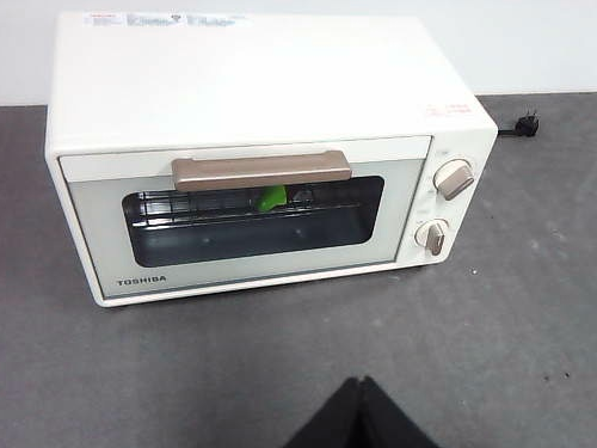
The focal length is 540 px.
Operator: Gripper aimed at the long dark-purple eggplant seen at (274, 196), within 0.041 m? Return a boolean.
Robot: false
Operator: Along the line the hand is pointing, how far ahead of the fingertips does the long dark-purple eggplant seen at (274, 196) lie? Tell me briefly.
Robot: Approx. 0.381 m.
